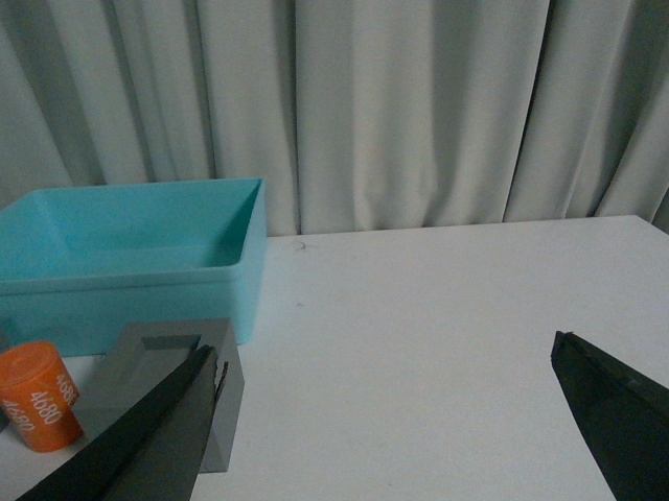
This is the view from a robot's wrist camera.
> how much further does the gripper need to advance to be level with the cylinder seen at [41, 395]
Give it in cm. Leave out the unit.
13.8
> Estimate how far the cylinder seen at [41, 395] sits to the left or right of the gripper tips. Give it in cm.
left 22.8
